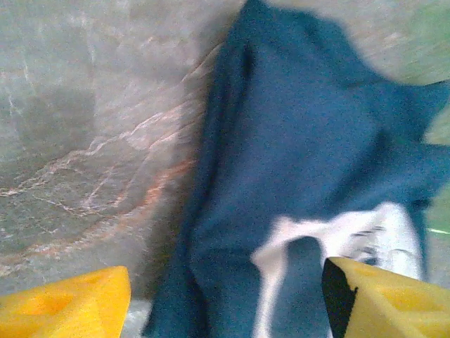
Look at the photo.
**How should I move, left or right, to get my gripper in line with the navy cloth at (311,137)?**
Right.

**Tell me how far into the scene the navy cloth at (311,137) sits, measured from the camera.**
Roughly 5.7 inches.

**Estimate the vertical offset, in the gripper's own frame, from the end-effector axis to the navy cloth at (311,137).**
0.9 inches up.

